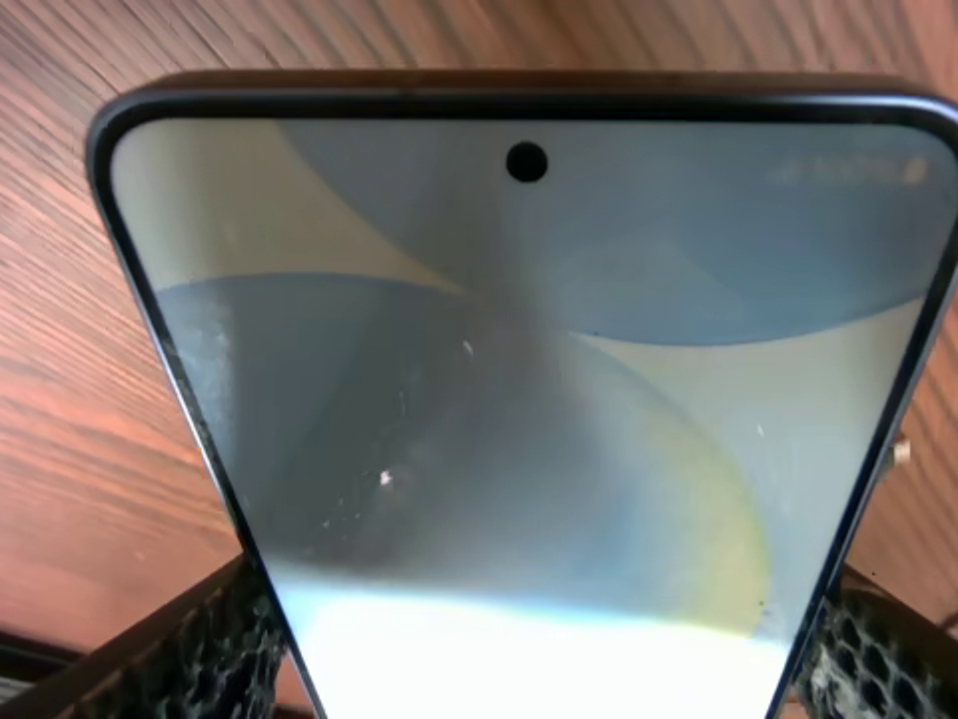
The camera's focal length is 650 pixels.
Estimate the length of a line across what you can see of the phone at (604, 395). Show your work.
Actual size ≈ 7.5 cm
Edges: (180, 395), (907, 395)
Size in pixels = 907 − 180 = 727 px
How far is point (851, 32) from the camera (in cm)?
12.7
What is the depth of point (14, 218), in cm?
14.9
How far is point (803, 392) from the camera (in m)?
0.065
